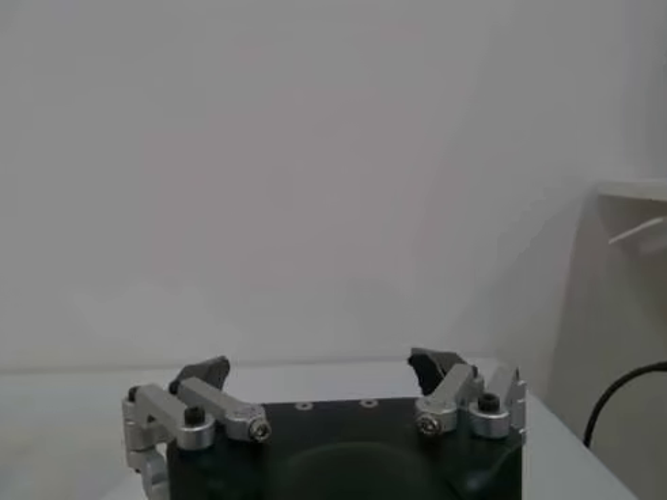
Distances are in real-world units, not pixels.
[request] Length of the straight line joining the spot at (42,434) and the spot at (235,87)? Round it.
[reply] 41 centimeters
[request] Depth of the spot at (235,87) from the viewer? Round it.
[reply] 49 centimeters
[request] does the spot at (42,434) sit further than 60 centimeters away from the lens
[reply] no
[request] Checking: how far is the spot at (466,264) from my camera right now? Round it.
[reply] 55 centimeters
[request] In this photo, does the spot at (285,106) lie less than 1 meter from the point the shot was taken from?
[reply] yes
